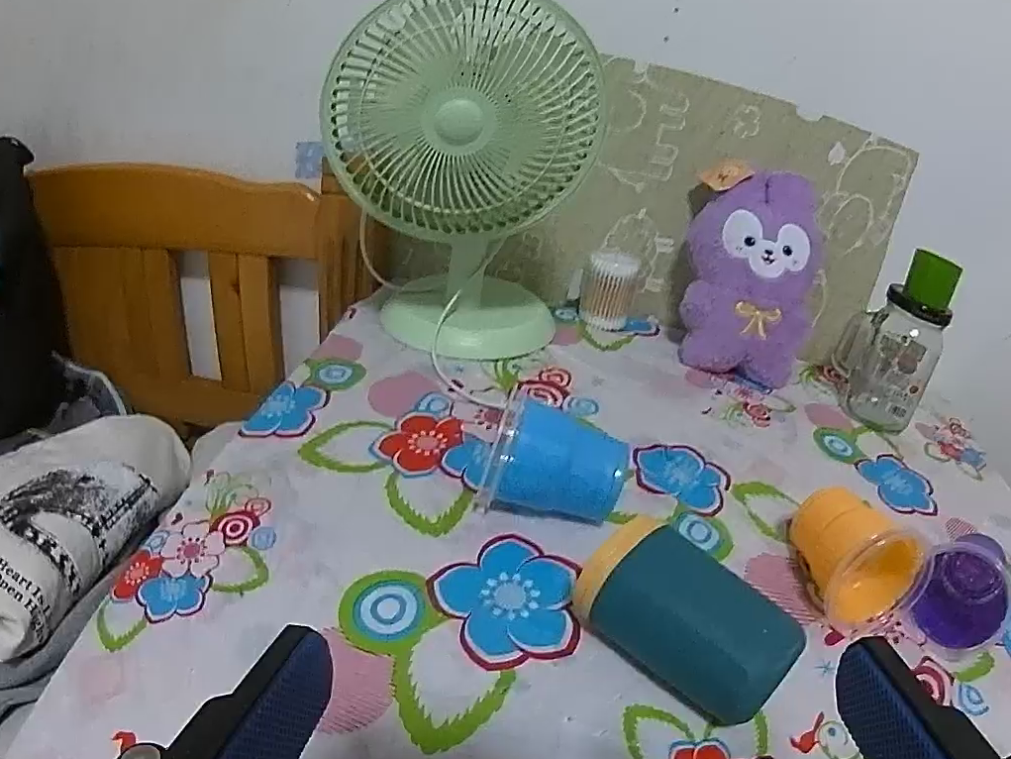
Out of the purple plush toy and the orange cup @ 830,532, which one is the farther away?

The purple plush toy.

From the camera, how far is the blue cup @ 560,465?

35.1 centimetres.

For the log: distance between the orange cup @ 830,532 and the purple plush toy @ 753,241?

32.8 centimetres.

